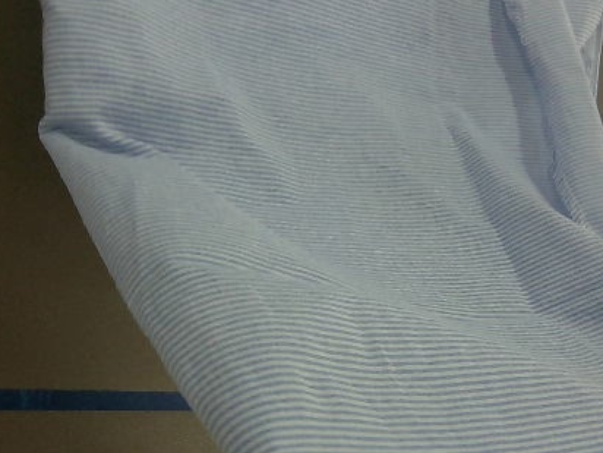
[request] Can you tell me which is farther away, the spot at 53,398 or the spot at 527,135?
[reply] The spot at 527,135.
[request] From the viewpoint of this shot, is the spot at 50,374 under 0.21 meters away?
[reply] No.
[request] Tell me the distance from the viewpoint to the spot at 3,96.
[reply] 0.292 meters.
